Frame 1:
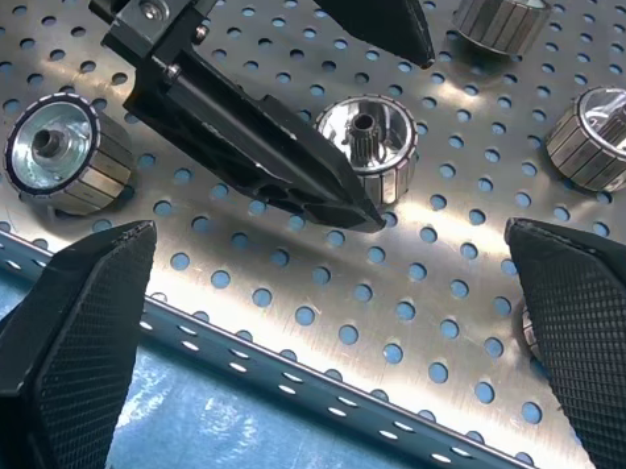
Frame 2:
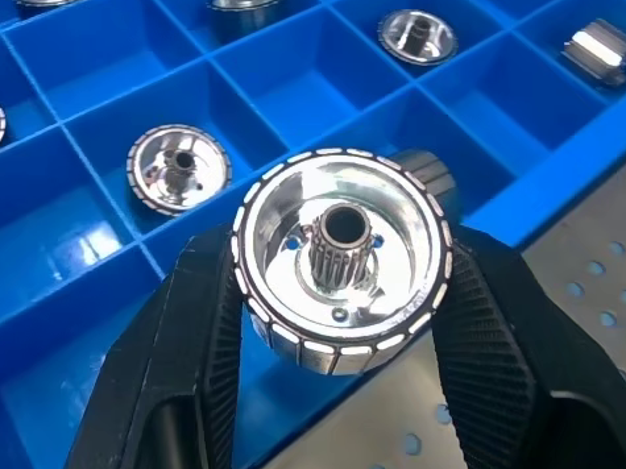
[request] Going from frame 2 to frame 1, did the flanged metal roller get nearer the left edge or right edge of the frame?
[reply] left edge
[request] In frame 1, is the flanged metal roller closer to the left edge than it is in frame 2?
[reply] yes
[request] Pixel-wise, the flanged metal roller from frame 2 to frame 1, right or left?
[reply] left
